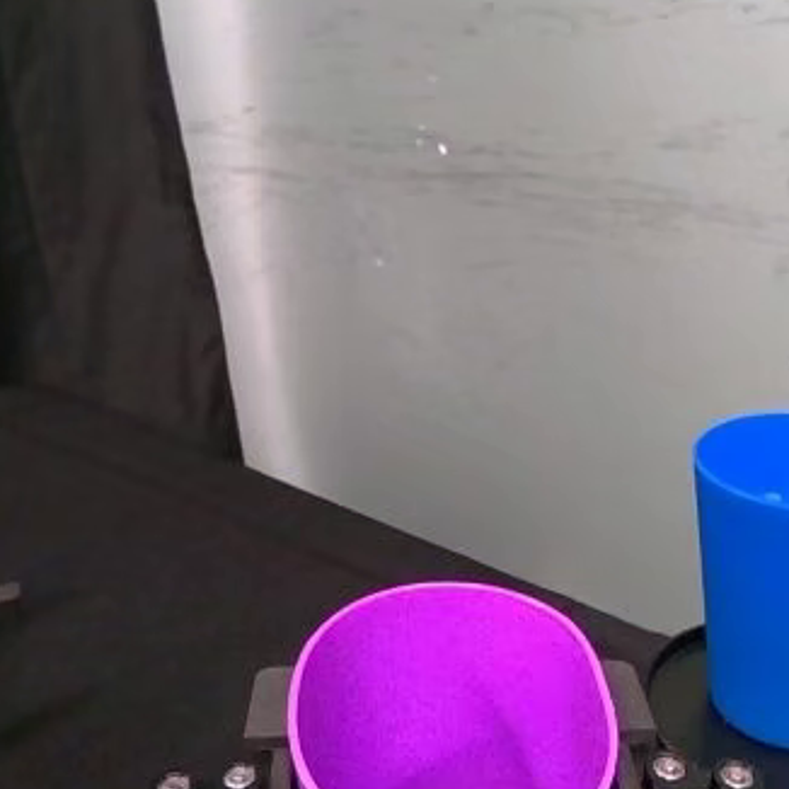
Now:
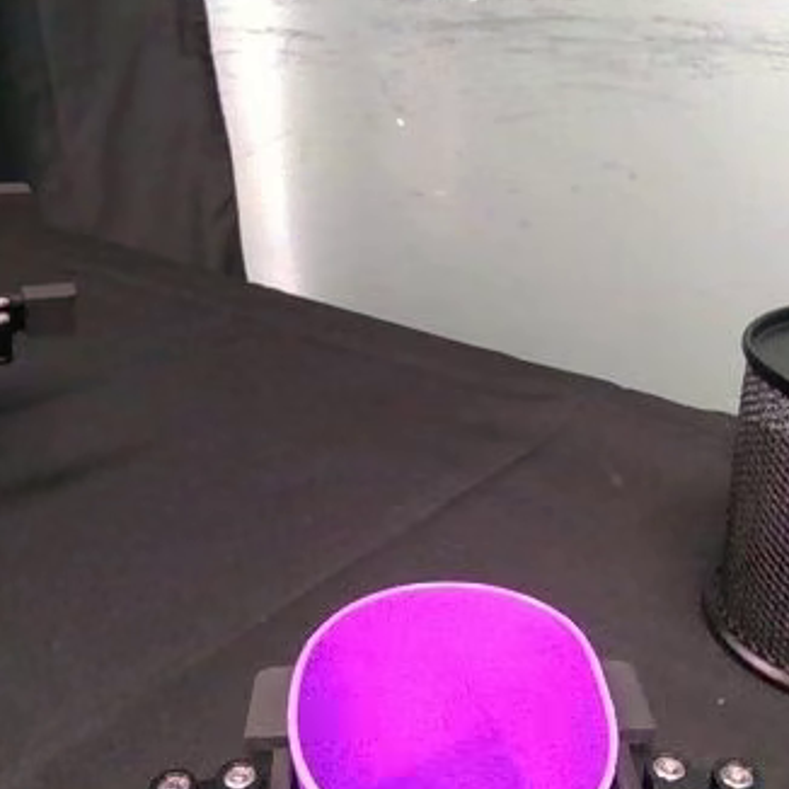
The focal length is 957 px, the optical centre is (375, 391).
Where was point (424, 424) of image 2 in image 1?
hidden
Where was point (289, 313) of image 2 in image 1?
[257, 502]
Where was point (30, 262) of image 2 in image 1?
[14, 432]
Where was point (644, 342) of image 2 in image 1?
[623, 485]
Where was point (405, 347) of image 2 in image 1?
[369, 549]
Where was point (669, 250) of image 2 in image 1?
[642, 400]
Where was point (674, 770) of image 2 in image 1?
on the gripper
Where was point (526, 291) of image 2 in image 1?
[507, 430]
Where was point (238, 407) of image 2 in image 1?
[200, 633]
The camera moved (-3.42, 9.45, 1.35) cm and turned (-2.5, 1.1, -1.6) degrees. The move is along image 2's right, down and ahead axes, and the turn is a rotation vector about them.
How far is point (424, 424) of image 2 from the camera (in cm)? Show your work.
In image 1: hidden, so can't triangulate
Depth ≈ 46.4 cm
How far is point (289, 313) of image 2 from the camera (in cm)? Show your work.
In image 1: (257, 502)
Lens distortion: small
Without the rotation = (257, 502) rotated by (2.5, -1.1, 1.6) degrees = (236, 457)
Disparity in y = 457 - 313 = 144 px
Pixels from centre = 457 - 391 = 66 px
Depth = (focal length × move down - pixels from centre × move ahead) / disparity = (957 × 9.45 - 66 × 1.35) / 144 = (9043.65 - 89.1) / 144 = 8954.55 / 144 = 62.2 cm
